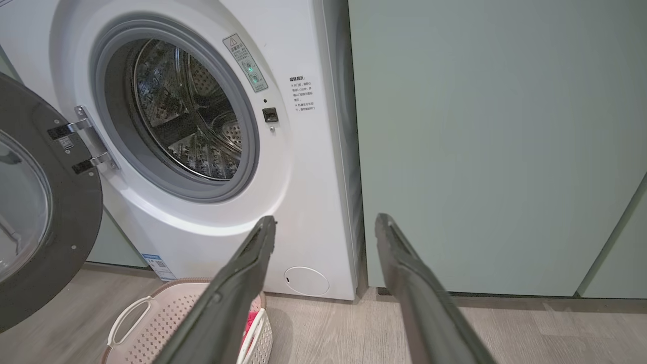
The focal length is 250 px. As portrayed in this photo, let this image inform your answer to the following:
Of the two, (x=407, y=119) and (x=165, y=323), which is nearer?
(x=407, y=119)

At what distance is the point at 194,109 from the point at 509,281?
917 millimetres

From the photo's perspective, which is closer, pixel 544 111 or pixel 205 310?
pixel 205 310

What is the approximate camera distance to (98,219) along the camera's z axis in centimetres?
51.7

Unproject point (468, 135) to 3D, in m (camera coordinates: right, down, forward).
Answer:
(0.205, -0.067, 0.344)

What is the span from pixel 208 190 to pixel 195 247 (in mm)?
176

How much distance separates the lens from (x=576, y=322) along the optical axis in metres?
0.505

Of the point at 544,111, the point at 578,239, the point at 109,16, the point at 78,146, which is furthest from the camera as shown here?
the point at 78,146

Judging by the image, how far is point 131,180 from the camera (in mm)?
552

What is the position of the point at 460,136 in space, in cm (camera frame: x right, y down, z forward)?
(19.5, -6.6, 34.7)

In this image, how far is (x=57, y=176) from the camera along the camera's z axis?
43.5cm

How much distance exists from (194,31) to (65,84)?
31.2 centimetres

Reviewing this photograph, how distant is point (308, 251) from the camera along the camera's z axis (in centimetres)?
53.2

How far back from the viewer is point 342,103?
1.197ft

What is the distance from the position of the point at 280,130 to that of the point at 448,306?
0.381 metres

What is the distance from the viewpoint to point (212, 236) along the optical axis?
22.46 inches

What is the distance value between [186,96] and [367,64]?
25.41 inches

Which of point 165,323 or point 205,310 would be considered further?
point 165,323

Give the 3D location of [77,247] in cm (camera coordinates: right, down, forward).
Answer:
(-49.6, 12.9, 47.9)

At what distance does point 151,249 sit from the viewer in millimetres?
661

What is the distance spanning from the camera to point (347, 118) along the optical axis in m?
0.379

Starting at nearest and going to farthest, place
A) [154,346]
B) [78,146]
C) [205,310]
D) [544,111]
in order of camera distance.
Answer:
[205,310] < [544,111] < [78,146] < [154,346]

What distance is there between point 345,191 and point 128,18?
43.7 cm
